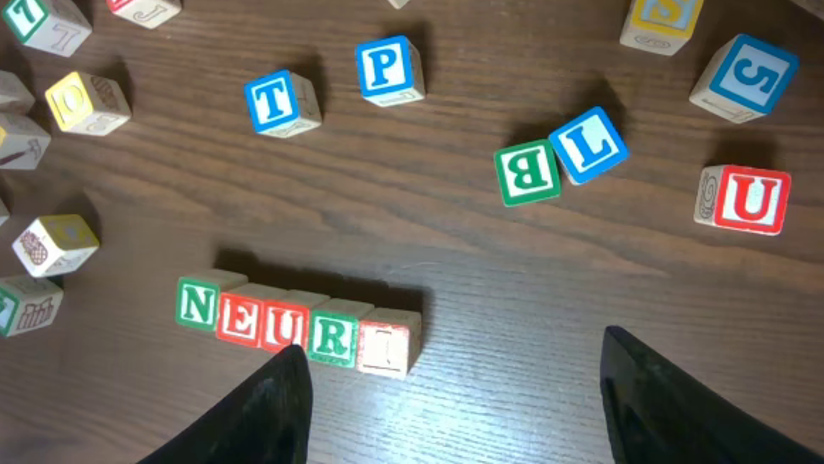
Which direction, left or right, aligns the end effector with the yellow-faced cube at (87,102)?

Left

To grab the green-edged cube at (525,161), do I steer left or right?

Right

Question for the scene: gripper goes 10 centimetres ahead in its facing direction — is the green-edged cube at (525,161) still beyond it?

Yes

how far in front of the tool tip is the yellow-faced cube at (87,102), along the approach

~22.1 centimetres

